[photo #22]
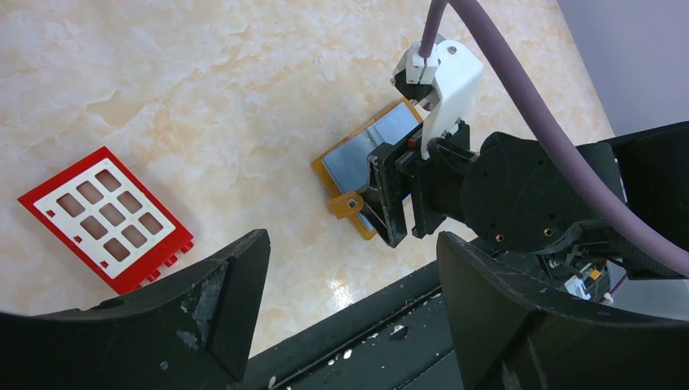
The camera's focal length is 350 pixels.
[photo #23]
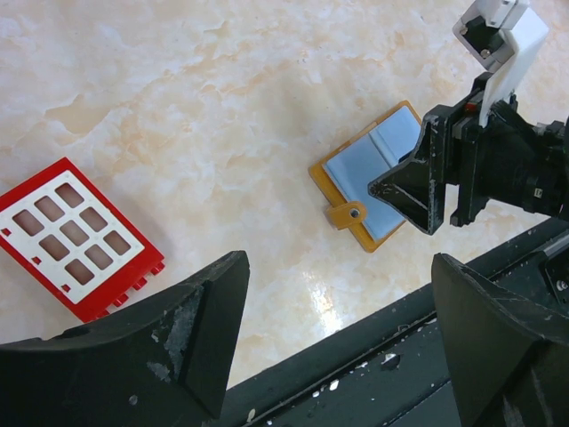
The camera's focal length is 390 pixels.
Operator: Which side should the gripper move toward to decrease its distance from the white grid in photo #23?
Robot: Left
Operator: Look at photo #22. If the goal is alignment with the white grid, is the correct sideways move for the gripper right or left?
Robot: Left
